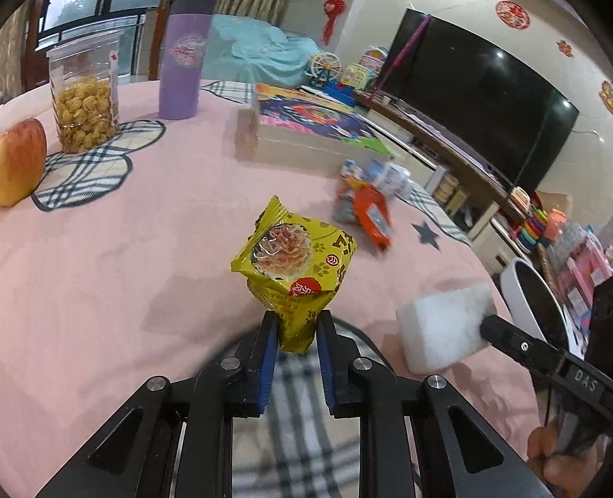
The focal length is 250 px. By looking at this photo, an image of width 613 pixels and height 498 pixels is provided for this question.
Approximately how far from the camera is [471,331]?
5.17 inches

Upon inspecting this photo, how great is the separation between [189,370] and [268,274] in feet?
0.23

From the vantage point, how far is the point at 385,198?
0.22 metres

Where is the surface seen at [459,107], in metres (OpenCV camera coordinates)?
(0.892, -0.817, 1.047)

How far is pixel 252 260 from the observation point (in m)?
0.10

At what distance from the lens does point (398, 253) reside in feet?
0.75

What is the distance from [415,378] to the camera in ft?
0.47

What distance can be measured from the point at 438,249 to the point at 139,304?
29.0 cm

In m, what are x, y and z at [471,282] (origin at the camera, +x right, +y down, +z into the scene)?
(0.191, 0.037, 0.238)

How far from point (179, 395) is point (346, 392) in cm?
5.3

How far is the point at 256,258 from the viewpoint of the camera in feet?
0.33

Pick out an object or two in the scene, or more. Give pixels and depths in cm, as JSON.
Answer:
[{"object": "yellow wrapper", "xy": [294, 267], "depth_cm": 10.2}]

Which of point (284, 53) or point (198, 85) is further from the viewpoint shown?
point (284, 53)

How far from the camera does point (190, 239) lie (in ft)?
0.52

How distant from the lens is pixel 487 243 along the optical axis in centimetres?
104.0

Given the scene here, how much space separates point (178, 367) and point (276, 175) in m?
0.20

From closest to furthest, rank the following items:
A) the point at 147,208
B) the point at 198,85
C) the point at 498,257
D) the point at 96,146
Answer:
the point at 147,208, the point at 96,146, the point at 198,85, the point at 498,257

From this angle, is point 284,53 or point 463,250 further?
point 284,53
